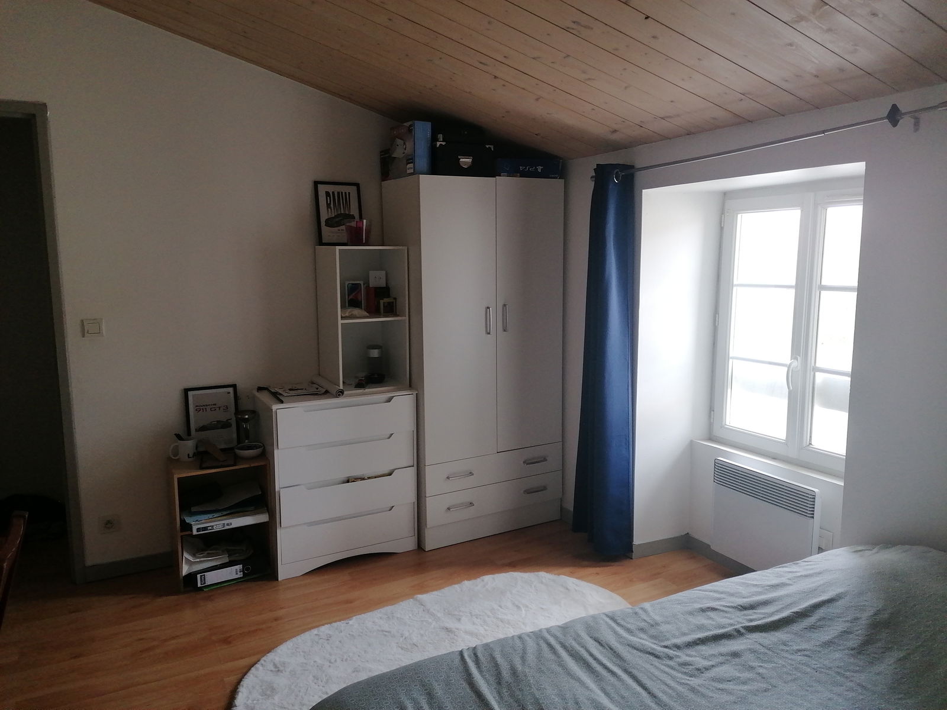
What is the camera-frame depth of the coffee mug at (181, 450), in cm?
335.7
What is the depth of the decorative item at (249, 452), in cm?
341.7
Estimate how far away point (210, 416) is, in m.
3.507
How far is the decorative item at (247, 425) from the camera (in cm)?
348.5
